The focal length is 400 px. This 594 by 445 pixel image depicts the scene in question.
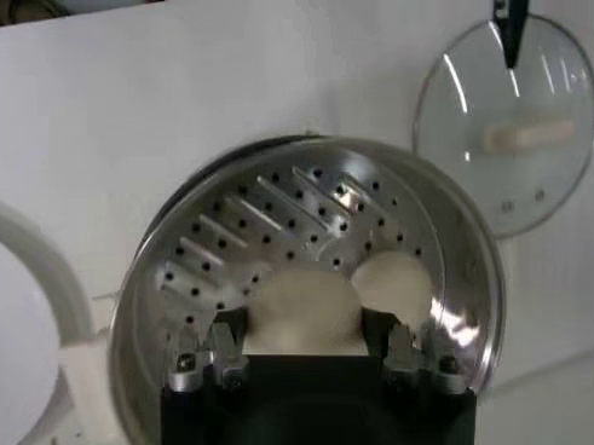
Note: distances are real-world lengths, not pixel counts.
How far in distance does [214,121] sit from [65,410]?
0.384 metres

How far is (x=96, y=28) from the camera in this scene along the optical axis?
40.0cm

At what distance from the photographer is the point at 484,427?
1.890ft

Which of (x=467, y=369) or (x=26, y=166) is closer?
(x=467, y=369)

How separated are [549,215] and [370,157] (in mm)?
408

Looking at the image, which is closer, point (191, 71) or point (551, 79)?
point (191, 71)

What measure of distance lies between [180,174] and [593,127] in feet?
1.927

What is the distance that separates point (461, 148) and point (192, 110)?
1.136 feet

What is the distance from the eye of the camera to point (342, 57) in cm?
47.5

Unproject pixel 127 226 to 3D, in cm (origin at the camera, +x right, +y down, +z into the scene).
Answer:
(-18.9, 0.5, 44.1)

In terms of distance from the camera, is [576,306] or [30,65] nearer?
[30,65]

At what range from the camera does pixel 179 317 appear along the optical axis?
12.83 inches

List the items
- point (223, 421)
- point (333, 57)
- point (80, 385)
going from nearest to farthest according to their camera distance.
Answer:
point (223, 421)
point (80, 385)
point (333, 57)

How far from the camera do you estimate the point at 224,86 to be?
0.444 meters

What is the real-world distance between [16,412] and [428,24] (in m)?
0.661

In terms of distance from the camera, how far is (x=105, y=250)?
43.9cm

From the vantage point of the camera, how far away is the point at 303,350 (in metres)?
0.207

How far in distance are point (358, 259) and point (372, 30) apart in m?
0.288

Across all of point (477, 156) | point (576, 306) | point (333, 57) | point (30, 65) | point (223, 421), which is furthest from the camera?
point (576, 306)

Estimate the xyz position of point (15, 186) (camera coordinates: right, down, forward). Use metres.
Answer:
(-0.292, -0.037, 0.403)

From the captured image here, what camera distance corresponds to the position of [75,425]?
1.540 feet

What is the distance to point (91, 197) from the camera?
1.395 feet

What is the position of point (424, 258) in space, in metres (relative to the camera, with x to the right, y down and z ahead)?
(0.118, 0.033, 0.376)
